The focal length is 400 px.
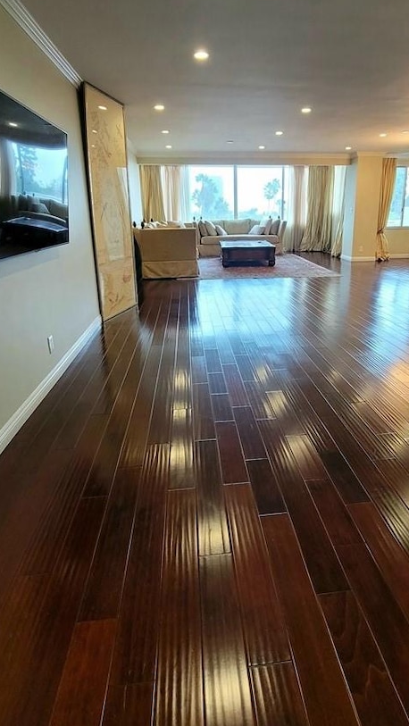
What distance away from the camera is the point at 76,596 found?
143 centimetres

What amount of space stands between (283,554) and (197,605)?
36cm

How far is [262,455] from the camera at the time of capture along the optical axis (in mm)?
2103

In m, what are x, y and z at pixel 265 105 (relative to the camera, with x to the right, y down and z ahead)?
(0.78, -3.26, 4.68)

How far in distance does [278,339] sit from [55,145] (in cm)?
246

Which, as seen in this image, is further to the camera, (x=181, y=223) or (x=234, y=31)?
(x=181, y=223)

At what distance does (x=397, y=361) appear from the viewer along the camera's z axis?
3268 millimetres

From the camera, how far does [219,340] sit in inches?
152

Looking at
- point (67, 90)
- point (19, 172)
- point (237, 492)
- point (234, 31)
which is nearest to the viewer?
point (237, 492)

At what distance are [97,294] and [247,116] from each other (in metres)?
3.35

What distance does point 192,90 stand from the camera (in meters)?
4.13

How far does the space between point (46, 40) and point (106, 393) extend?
262 cm

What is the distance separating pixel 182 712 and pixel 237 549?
1.72 feet

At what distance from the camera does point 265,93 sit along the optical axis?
13.6ft

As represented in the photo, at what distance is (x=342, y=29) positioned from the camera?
2.58m

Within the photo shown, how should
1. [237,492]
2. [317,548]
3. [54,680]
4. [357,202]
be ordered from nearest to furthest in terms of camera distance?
[54,680]
[317,548]
[237,492]
[357,202]

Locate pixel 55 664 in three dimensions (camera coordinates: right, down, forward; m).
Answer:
(-0.41, 0.84, 1.24)

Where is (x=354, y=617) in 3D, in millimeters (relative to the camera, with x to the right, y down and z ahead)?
(473, 787, 1278)

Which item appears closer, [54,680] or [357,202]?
[54,680]

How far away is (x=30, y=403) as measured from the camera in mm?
2643

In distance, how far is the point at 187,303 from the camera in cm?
544

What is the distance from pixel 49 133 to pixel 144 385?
1.83 metres

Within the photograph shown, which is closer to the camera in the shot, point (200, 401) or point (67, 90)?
point (200, 401)
